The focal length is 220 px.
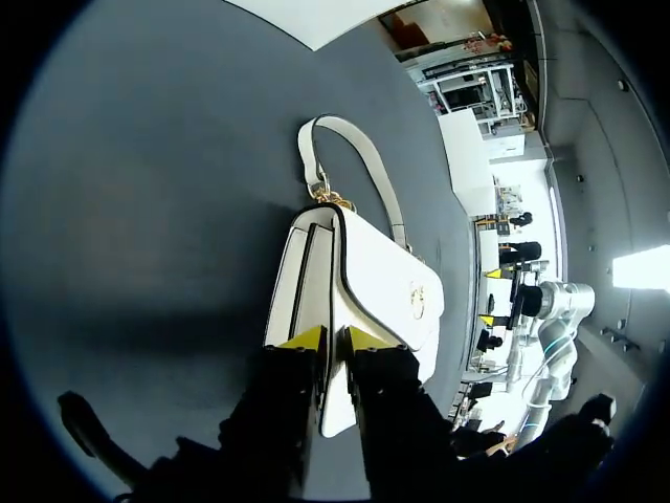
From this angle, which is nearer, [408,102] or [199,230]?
[199,230]

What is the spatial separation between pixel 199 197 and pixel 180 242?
0.029 m

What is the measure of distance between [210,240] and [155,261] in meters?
0.037

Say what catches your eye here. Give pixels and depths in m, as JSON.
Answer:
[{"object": "white bag", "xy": [382, 277], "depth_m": 0.147}]

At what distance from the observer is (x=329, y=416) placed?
9.2 cm

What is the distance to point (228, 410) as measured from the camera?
0.353 feet

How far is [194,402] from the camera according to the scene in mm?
91

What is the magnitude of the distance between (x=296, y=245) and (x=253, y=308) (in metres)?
0.052

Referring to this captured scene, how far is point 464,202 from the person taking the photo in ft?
2.303

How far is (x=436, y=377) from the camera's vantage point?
1.476 feet

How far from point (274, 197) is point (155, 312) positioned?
0.110m

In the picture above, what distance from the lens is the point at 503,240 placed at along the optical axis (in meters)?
4.004

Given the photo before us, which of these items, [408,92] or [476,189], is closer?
[408,92]

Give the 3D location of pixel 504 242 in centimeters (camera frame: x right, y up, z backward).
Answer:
(387.5, 16.2, -398.7)

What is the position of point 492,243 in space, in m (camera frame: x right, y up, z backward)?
(1.233, 0.047, -1.413)

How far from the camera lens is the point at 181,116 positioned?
9.6 cm

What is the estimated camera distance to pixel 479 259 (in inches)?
52.16

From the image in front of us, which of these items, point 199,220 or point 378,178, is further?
point 378,178
